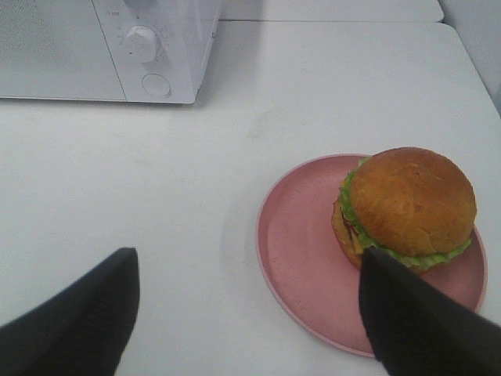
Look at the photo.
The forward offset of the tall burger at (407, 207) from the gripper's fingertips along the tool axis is 18.0 centimetres.
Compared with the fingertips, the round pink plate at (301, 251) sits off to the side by 5.6 centimetres right.
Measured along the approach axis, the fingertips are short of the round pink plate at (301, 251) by 23.4 centimetres.
